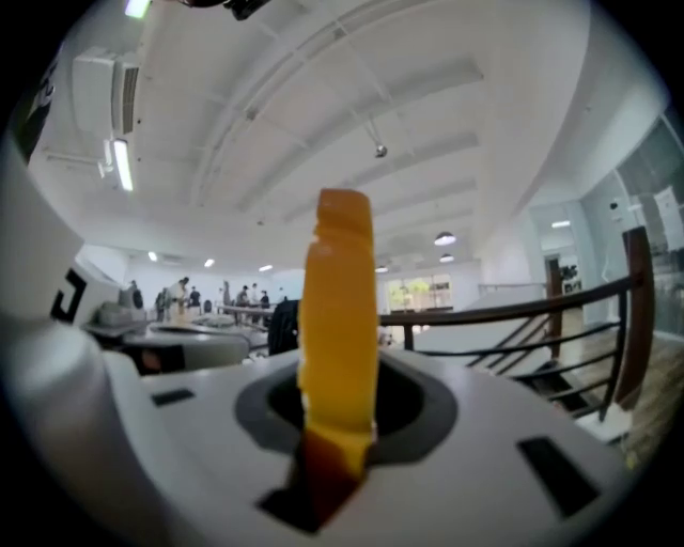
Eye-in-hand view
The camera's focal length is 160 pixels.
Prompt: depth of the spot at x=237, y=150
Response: Around 2.04 m

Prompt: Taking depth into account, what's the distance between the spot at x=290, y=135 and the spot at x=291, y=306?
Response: Around 2.62 m

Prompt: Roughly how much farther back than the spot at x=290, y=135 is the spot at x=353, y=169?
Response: Around 1.07 m

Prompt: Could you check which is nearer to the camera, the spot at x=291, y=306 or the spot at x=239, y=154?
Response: The spot at x=291, y=306

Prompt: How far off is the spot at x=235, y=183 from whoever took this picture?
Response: Around 2.81 m

